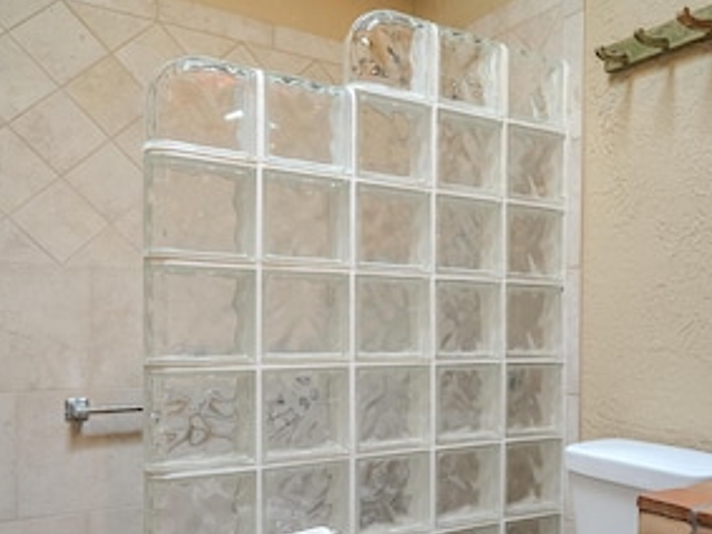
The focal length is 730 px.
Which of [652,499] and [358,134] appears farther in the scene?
[358,134]

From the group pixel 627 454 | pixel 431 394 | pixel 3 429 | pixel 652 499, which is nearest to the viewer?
pixel 652 499

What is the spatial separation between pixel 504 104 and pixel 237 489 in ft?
3.61

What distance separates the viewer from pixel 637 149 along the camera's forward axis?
1726 mm

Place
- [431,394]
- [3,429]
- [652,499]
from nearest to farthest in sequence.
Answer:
[652,499]
[431,394]
[3,429]

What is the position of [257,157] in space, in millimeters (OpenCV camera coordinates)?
(-178, -212, 1564)

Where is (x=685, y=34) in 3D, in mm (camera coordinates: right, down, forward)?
(749, -535, 1581)

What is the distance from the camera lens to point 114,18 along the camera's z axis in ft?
7.52

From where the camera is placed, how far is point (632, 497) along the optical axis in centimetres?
137

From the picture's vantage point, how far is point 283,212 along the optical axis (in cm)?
161

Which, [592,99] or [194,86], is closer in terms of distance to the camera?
[194,86]

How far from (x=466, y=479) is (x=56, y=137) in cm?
141

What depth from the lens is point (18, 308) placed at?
7.01 ft

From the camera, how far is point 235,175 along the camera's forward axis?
1573mm

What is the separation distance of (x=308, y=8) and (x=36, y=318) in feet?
4.11

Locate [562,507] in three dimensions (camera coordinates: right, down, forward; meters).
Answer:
(0.55, 0.65, 1.85)

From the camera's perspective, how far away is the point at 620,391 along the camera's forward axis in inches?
67.6

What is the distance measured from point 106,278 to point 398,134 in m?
0.96

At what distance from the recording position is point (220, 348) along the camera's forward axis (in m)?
1.54

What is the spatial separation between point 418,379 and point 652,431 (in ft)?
1.90

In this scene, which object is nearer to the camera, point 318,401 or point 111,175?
point 318,401

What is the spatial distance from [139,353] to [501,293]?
3.42 ft

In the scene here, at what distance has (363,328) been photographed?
66.6 inches
